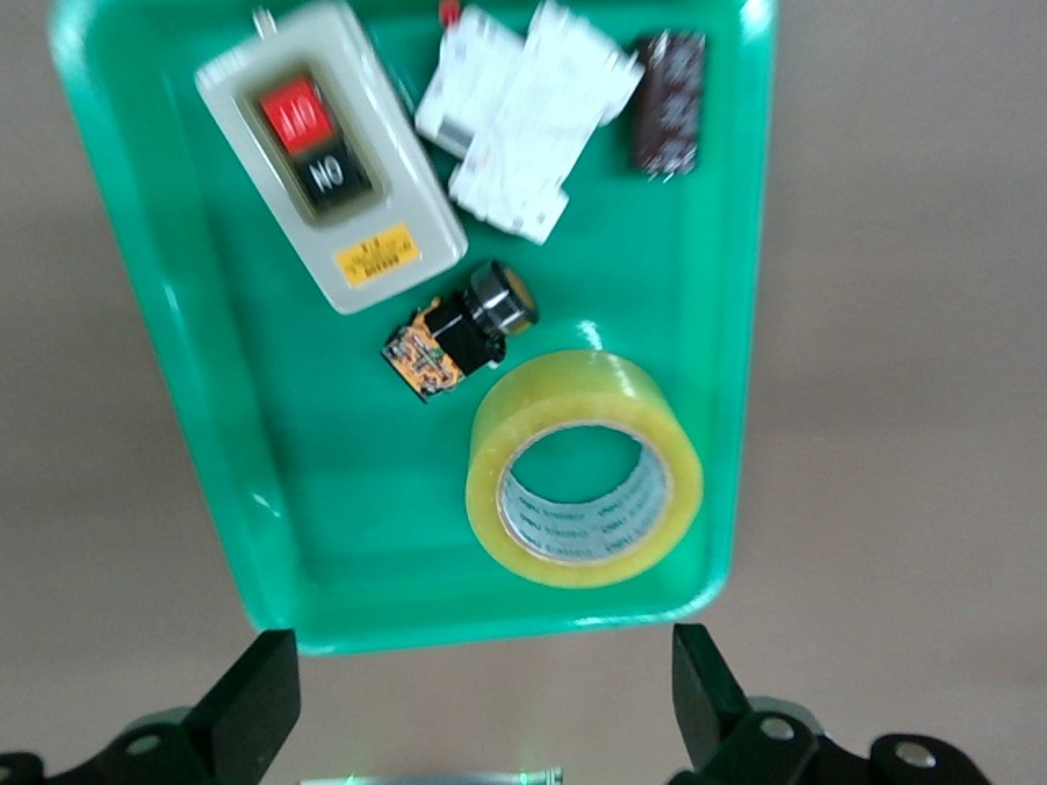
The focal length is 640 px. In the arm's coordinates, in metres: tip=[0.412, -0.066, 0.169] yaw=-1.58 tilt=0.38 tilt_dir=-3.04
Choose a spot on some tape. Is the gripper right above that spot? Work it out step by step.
Tape: at (601, 540)
Where the gripper would land: (491, 368)
Offset right in the picture ~ 0.054 m
Offset up in the picture ~ -0.084 m
Picture right, in the arm's axes = (cos(yaw), sin(yaw)) = (cos(-1.58), sin(-1.58)) = (-0.009, -1.000)
Picture up, in the arm's axes = (-sin(yaw), cos(yaw)) = (1.000, -0.009)
Move = offset right * picture right + offset up * picture up = 0.054 * (-0.009, -1.000) + (-0.084) * (1.000, -0.009) = (-0.084, -0.053) m
Target = tip + move = (0.412, -0.066) + (-0.084, -0.053) = (0.328, -0.119) m
Distance to move = sqrt((-0.084)**2 + (-0.053)**2) = 0.099 m
Lined up (within 0.02 m)? 0.099 >= 0.02, so no
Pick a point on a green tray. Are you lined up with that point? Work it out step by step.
Green tray: at (306, 434)
Where the gripper would land: (491, 368)
Offset right in the picture ~ -0.097 m
Offset up in the picture ~ -0.032 m
Picture right, in the arm's axes = (cos(yaw), sin(yaw)) = (cos(-1.58), sin(-1.58)) = (-0.009, -1.000)
Picture up, in the arm's axes = (-sin(yaw), cos(yaw)) = (1.000, -0.009)
Move = offset right * picture right + offset up * picture up = -0.097 * (-0.009, -1.000) + (-0.032) * (1.000, -0.009) = (-0.031, 0.097) m
Target = tip + move = (0.412, -0.066) + (-0.031, 0.097) = (0.381, 0.031) m
Distance to move = sqrt((-0.031)**2 + 0.097**2) = 0.102 m
Lined up (within 0.02 m)? 0.102 >= 0.02, so no
